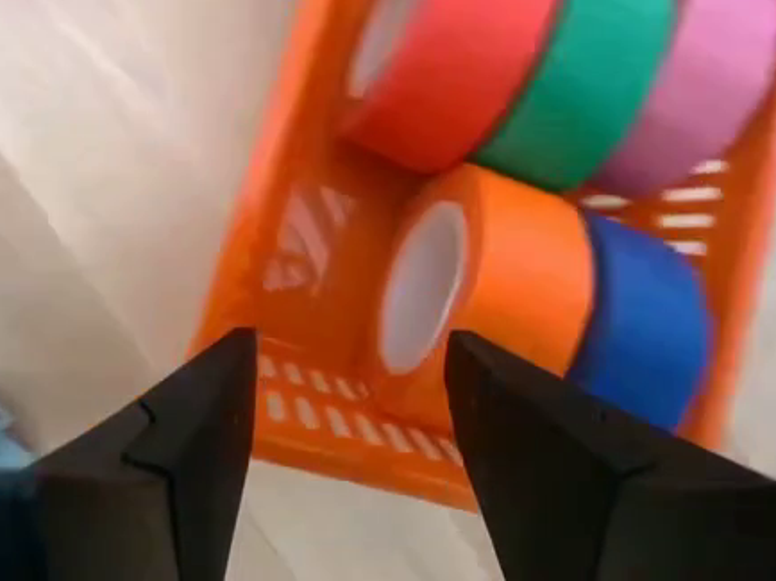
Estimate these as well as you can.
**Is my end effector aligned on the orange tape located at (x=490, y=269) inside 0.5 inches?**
Nope.

